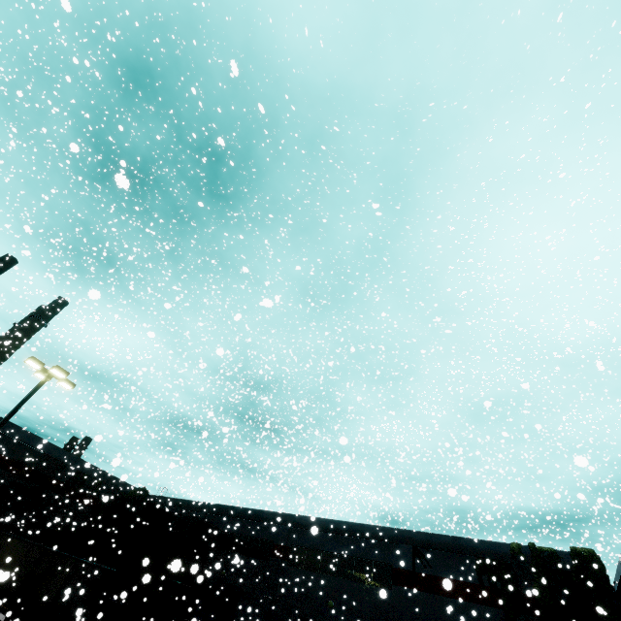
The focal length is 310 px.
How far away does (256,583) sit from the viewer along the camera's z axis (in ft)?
86.7

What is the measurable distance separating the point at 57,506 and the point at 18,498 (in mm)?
5754

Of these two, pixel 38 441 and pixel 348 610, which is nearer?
pixel 348 610

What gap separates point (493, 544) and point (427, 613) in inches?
245

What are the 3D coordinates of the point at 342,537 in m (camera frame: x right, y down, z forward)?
(2.63, 18.90, 25.91)

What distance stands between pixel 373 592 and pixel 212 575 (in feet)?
50.7

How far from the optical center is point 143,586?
763 inches

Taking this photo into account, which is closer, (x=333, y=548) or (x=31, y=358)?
(x=31, y=358)

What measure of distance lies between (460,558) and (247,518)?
1937 centimetres

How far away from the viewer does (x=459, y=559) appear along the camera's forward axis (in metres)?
21.5

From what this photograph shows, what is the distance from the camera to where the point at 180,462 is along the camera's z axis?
1132 centimetres

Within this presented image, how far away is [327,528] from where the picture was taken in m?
26.7

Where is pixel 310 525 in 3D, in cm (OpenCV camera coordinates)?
(-4, 1909, 2758)

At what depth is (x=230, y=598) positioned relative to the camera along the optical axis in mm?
26875

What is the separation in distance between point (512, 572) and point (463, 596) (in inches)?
138

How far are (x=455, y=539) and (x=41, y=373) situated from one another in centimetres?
2820

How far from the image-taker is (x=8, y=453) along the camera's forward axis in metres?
29.5

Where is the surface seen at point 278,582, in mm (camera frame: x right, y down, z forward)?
(-2609, 22517, 25688)

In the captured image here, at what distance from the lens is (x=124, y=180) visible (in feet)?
10.7

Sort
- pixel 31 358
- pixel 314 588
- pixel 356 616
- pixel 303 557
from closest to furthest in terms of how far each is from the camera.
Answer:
1. pixel 31 358
2. pixel 356 616
3. pixel 314 588
4. pixel 303 557

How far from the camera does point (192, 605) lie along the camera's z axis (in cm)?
2216

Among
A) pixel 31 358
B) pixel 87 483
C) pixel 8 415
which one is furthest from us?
pixel 87 483

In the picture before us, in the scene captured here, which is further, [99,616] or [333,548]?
[333,548]
